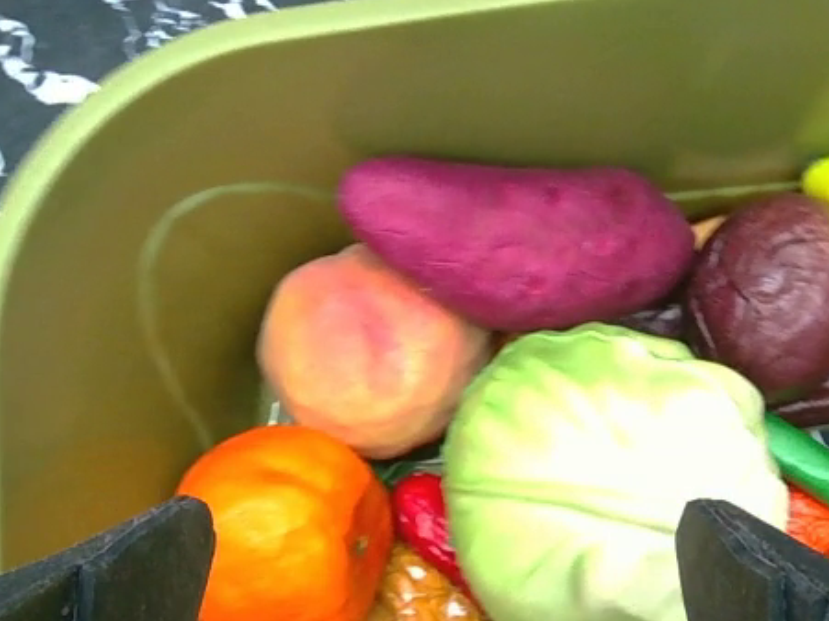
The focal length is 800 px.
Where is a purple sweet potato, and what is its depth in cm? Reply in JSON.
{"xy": [541, 248], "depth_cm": 22.3}
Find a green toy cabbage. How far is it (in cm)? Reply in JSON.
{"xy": [607, 429], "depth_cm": 19.7}
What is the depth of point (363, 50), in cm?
18.1
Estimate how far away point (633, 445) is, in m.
0.195
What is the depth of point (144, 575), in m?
0.119
